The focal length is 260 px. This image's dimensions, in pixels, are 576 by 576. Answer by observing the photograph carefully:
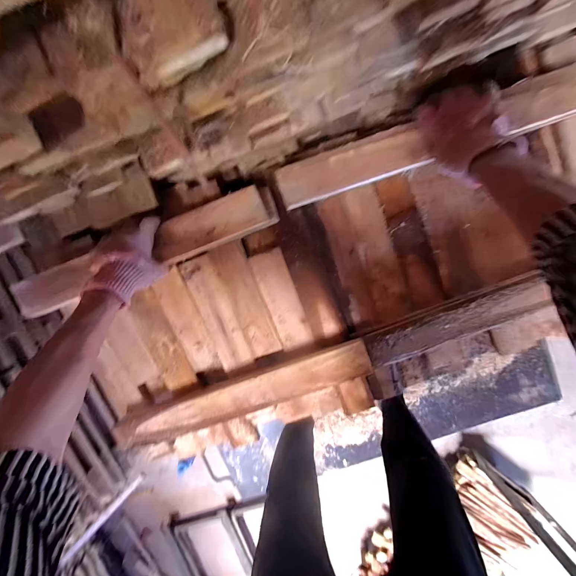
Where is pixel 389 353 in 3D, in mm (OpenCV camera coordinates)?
(182, 117, 459)

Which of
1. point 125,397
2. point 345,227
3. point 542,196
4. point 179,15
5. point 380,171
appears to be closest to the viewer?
point 179,15

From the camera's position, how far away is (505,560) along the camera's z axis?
1453 mm

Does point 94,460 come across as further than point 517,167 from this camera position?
Yes

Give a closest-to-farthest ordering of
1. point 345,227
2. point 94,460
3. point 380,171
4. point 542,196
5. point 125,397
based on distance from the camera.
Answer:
point 542,196 → point 380,171 → point 345,227 → point 125,397 → point 94,460

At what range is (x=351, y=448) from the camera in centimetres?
98.6

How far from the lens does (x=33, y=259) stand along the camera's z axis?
0.496 metres

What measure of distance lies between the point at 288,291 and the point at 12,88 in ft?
1.283

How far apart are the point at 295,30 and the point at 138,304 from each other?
476 mm

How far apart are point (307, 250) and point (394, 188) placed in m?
0.187

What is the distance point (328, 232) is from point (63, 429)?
429mm

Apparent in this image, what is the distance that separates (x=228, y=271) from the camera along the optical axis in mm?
481

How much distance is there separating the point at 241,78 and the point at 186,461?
203.4cm

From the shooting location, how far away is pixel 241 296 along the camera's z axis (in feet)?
1.589

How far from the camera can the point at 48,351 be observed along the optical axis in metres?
0.274

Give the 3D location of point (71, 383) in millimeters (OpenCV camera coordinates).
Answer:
(-222, 98, 262)

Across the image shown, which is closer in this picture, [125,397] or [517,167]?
[517,167]

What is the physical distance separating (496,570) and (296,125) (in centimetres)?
244.1

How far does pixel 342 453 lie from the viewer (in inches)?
38.87

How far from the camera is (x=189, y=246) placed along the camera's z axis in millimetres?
435

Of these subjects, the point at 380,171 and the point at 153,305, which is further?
the point at 153,305

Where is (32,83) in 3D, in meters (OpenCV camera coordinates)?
(-0.193, -0.155, 0.194)

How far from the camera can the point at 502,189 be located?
0.282m
